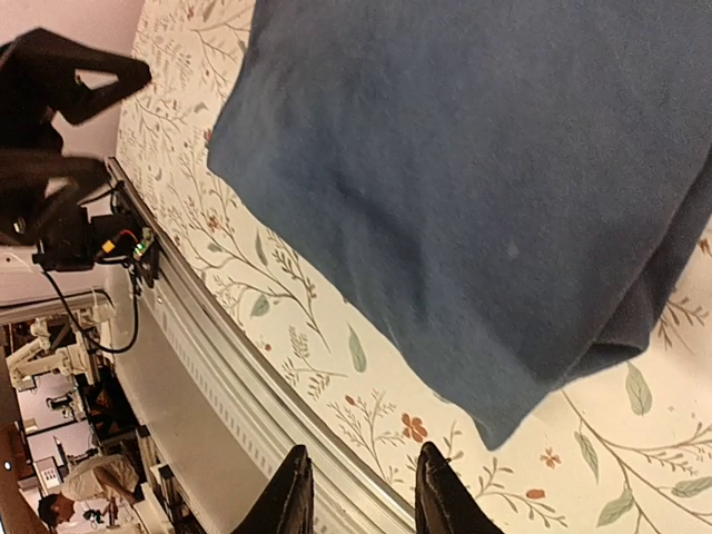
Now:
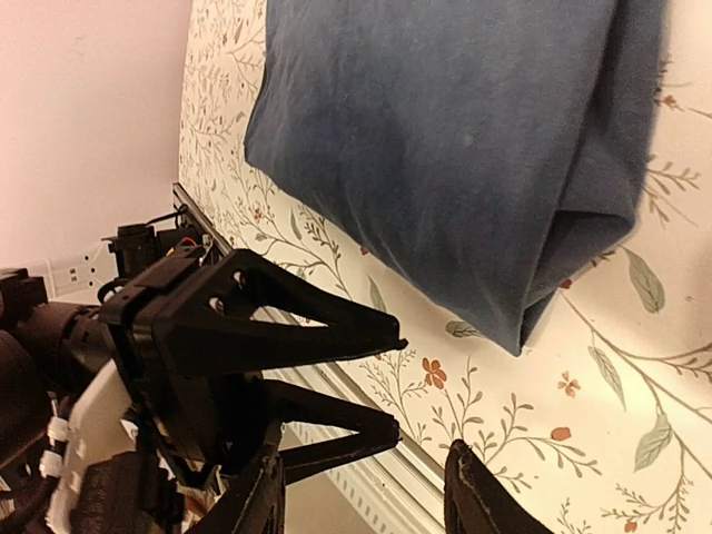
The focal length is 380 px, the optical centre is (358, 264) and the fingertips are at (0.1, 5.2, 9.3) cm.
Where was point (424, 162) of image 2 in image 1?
[451, 254]
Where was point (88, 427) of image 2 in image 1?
out of view
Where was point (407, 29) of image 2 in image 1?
[456, 90]
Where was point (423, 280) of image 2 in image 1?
[422, 362]
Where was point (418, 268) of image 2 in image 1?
[420, 351]
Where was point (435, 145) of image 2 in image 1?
[469, 240]
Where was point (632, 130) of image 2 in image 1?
[668, 271]
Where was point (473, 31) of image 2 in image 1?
[545, 131]
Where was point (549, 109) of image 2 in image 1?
[614, 255]
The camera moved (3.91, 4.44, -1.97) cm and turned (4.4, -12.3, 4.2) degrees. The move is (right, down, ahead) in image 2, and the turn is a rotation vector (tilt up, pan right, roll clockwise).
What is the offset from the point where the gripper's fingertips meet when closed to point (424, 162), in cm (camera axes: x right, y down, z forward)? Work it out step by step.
Match in image 1: (451, 254)
Lens distortion: small
Corrected for the turn = (451, 254) rotated by (-4.4, 12.3, -4.2) degrees = (544, 273)
Parallax in x = 544 - 424 = 120 px
Pixels from centre = 544 - 358 = 186 px
Depth = (focal length * move right - pixels from centre * move ahead) / parallax = (380 * 3.91 - 186 * (-1.97)) / 120 = (1485.8 - (-366.42)) / 120 = 1852.22 / 120 = 15.4 cm
Right of the camera: about 2.8 cm
Down from the camera: about -4.3 cm
Offset = (right, down, depth) - fingertips = (2.8, -4.3, 15.4) - (0.1, 5.2, 9.3) = (2.7, -9.5, 6.1) cm
Between the fingers? no
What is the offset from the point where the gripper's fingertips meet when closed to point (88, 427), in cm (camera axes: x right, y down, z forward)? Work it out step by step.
Match in image 1: out of view, so can't triangulate
Estimated depth: about 9.4 cm
Right of the camera: about -8.8 cm
Down from the camera: about 5.3 cm
Offset = (right, down, depth) - fingertips = (-8.8, 5.3, 9.4) - (0.1, 5.2, 9.3) = (-8.9, 0.1, 0.1) cm
Between the fingers? no
